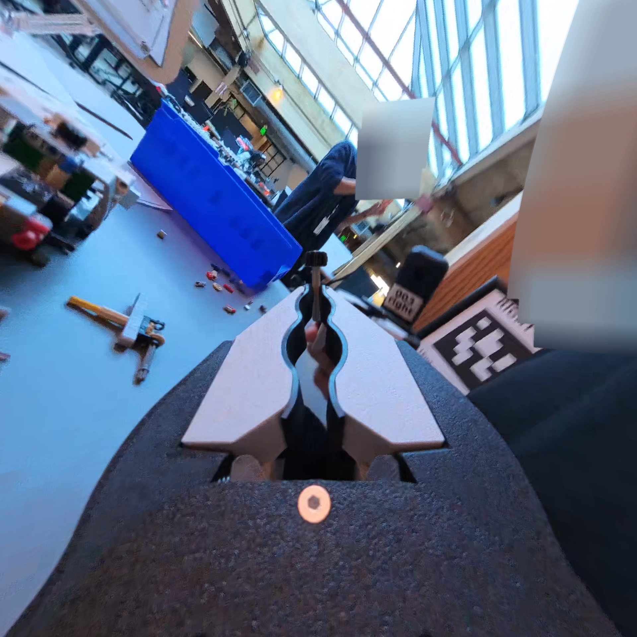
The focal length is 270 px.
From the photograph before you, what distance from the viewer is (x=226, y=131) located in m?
3.932

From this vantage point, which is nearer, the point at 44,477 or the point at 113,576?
the point at 113,576

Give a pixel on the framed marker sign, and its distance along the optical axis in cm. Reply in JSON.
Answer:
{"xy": [482, 348], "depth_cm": 60.4}

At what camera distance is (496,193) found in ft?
13.462

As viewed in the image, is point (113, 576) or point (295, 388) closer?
point (113, 576)

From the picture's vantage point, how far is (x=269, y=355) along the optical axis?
0.294 feet

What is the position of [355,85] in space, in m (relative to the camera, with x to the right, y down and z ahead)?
(0.656, -4.139, 4.740)

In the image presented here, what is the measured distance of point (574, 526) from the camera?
16.5cm

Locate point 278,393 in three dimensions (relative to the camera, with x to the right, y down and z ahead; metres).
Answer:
(-0.011, 0.021, 0.076)

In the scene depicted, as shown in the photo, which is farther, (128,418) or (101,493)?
(128,418)

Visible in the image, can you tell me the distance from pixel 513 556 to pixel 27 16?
66.2 cm

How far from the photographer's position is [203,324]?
0.868 ft

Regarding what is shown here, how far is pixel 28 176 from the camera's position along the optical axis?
0.443 feet

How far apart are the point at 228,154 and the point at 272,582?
4.233m

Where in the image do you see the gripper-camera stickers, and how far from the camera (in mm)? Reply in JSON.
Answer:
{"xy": [402, 303], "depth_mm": 314}

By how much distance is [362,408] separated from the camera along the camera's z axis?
72 millimetres

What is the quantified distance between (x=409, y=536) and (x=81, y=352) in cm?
17.9

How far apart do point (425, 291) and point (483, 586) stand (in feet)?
0.922

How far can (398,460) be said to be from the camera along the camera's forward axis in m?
0.061
